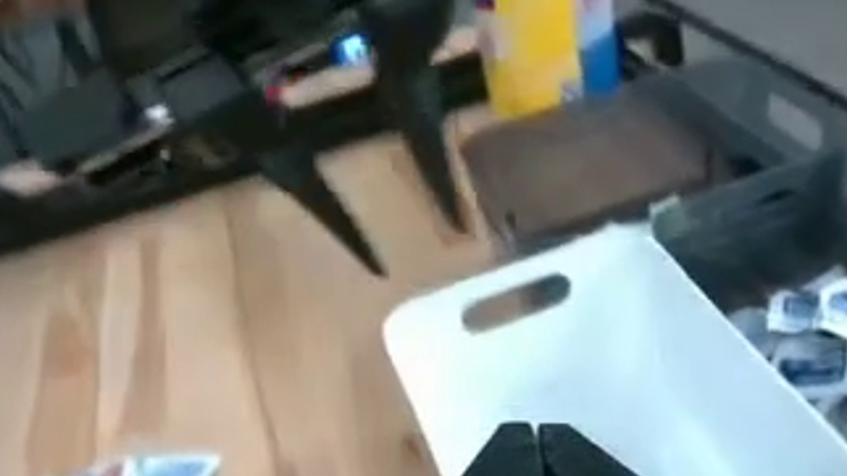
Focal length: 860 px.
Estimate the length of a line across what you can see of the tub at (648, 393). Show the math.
Real span ≈ 19.6 cm
Edges: (386, 318), (827, 422)
Span in the image = √((827 - 386)² + (422 - 318)²) = 453 px
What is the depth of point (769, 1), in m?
2.959
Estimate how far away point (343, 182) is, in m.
0.694
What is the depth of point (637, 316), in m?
0.430
